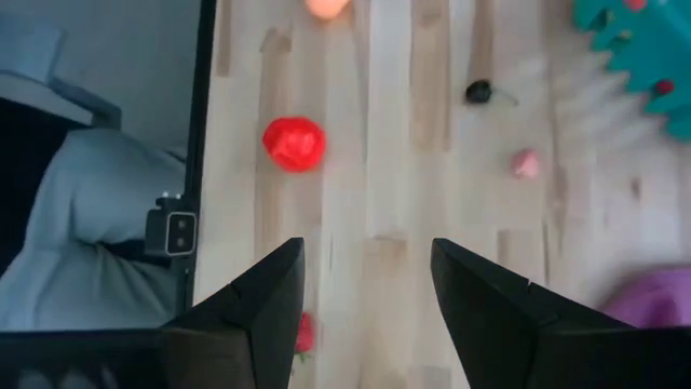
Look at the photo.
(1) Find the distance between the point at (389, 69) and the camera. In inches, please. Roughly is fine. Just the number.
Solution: 15
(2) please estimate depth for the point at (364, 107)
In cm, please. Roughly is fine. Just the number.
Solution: 38
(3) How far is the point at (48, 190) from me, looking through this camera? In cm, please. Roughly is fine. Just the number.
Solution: 47
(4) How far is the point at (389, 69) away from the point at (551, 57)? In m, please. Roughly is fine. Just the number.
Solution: 0.17
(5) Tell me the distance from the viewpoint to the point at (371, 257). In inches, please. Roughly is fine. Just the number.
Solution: 14
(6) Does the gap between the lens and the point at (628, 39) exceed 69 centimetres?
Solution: no
